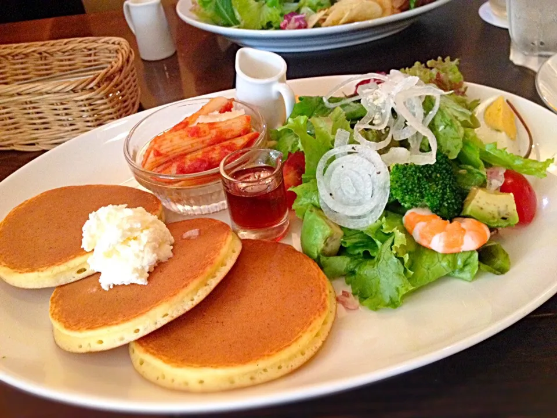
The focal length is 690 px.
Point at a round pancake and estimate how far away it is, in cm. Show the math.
Position in the image: (244, 325)
Endpoints: (145, 377), (328, 280)
Size in the image = √((328 − 145)² + (377 − 280)²) = 207 px
Physical size ≈ 9.6 cm
Depth = focal length × physical size / size in the image = 690 × 9.6 / 207 = 32.0 cm
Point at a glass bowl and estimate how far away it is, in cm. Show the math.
Position in the image: (183, 184)
Endpoints: (129, 167), (264, 146)
Size in the image = √((264 − 129)² + (167 − 146)²) = 137 px
Physical size ≈ 8.1 cm
Depth = focal length × physical size / size in the image = 690 × 8.1 / 137 = 40.8 cm
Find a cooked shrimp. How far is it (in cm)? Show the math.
Position in the image: (445, 231)
Endpoints: (402, 222), (487, 239)
Size in the image = √((487 − 402)² + (239 − 222)²) = 87 px
Physical size ≈ 4.2 cm
Depth = focal length × physical size / size in the image = 690 × 4.2 / 87 = 33.3 cm
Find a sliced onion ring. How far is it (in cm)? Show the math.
Position in the image: (353, 186)
Endpoints: (347, 145), (358, 229)
Size in the image = √((358 − 347)² + (229 − 145)²) = 85 px
Physical size ≈ 4.4 cm
Depth = focal length × physical size / size in the image = 690 × 4.4 / 85 = 35.7 cm
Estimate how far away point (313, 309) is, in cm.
32.6
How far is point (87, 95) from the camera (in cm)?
45.6
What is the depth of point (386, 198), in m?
0.356
